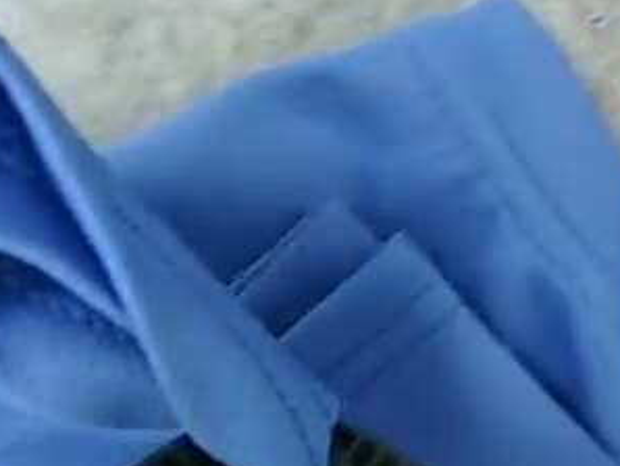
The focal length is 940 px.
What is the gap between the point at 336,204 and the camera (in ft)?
0.568

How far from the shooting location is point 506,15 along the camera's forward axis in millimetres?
188

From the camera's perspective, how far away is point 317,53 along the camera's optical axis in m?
0.193

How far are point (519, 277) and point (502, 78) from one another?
38mm

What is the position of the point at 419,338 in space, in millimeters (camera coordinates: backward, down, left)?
(-170, 19, -20)

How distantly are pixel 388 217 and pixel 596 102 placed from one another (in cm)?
5.3

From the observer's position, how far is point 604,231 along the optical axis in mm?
184

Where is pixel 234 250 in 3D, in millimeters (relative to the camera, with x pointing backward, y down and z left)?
(-173, 3, 14)

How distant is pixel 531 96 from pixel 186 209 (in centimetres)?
7.0

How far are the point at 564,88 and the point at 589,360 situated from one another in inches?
2.10

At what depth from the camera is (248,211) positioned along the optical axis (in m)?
0.173

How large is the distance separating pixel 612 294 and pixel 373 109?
0.057 metres

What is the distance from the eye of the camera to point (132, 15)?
0.191m

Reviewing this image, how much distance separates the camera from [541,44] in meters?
0.188

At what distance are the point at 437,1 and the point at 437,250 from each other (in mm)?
53

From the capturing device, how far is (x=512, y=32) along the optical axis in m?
0.187

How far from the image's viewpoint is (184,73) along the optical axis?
0.629ft

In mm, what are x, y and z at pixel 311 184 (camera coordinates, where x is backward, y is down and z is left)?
(-174, -9, 0)
